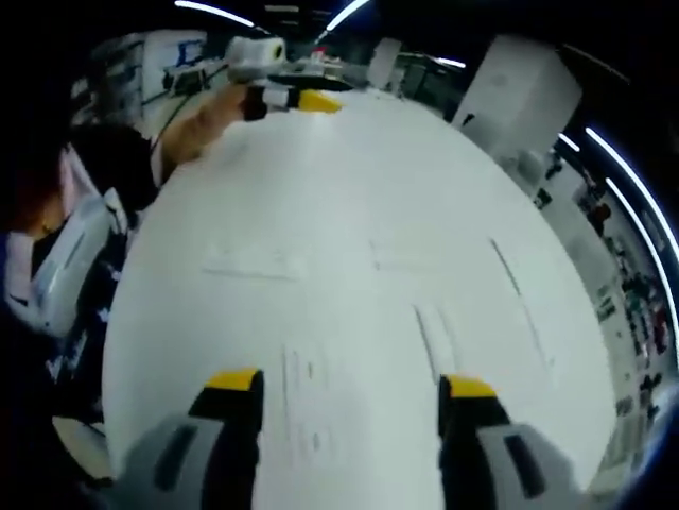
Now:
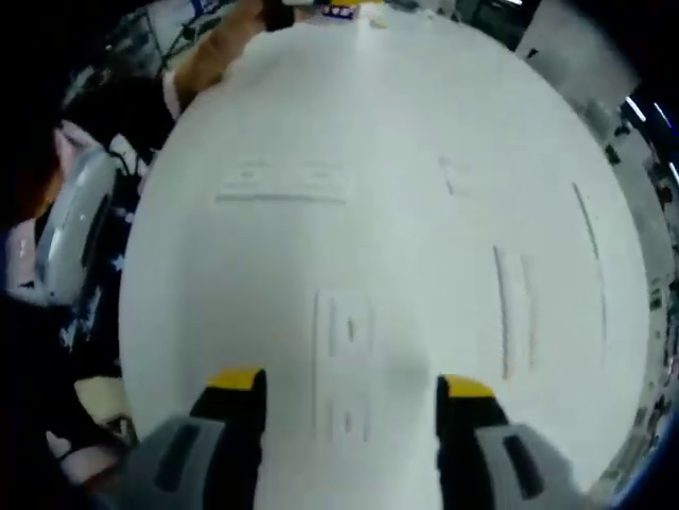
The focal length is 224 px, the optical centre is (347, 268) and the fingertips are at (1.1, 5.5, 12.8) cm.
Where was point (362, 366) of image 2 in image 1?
[322, 398]
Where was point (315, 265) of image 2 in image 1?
[279, 326]
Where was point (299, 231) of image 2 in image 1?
[265, 300]
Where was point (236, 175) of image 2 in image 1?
[213, 251]
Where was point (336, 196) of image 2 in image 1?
[292, 275]
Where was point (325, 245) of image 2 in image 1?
[285, 312]
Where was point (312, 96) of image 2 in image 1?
[273, 187]
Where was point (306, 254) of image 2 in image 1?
[271, 318]
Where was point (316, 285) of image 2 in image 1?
[281, 340]
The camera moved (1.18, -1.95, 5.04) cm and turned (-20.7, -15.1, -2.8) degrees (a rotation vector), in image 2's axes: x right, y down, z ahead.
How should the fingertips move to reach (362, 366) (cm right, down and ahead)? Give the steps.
Match in image 1: (322, 398)
Lens distortion: too large to triangulate
Estimated depth ≈ 12.4 cm
Right of the camera ≈ 0.9 cm
Down from the camera ≈ 5.8 cm
Offset = (right, down, depth) - fingertips = (0.9, 5.8, 12.4) - (1.1, 5.5, 12.8) = (-0.2, 0.3, -0.4) cm
Would closing now pinch that exact spot? yes
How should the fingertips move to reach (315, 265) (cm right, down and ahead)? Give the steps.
Match in image 1: (279, 326)
Lens distortion: too large to triangulate
Estimated depth ≈ 13.7 cm
Right of the camera = (x - centre x) · depth / focal length = (315 - 347) · 13.7 / 224 = -2.0 cm
Down from the camera = (y - centre y) · depth / focal length = (265 - 268) · 13.7 / 224 = -0.2 cm
Offset = (right, down, depth) - fingertips = (-2.0, -0.2, 13.7) - (1.1, 5.5, 12.8) = (-3.1, -5.7, 0.9) cm
Would closing now pinch that exact spot? no
